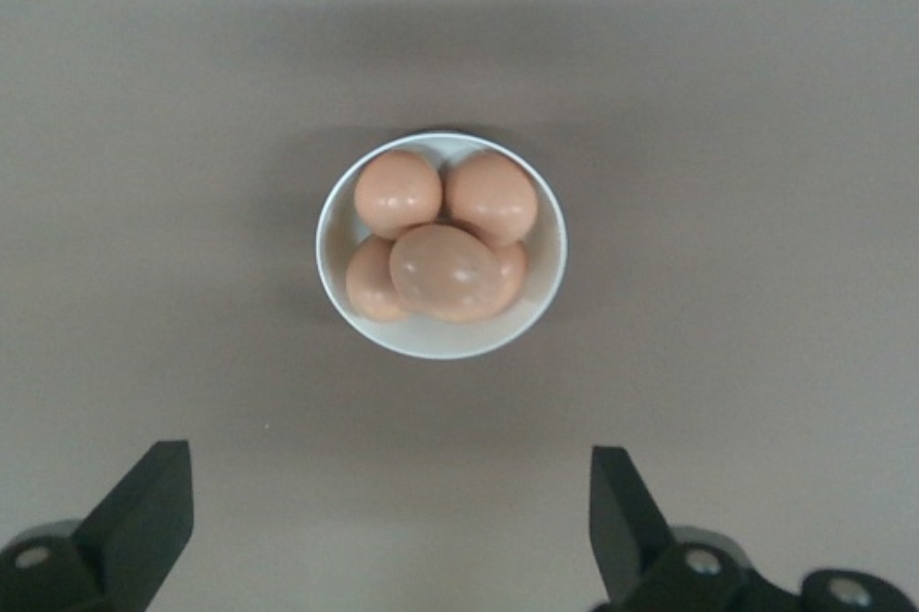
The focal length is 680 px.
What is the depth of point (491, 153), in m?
0.322
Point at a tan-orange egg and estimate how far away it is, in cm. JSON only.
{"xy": [447, 278], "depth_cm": 30.2}
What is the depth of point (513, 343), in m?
0.397
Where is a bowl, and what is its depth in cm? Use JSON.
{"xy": [424, 336], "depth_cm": 34.9}
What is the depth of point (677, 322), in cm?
39.3
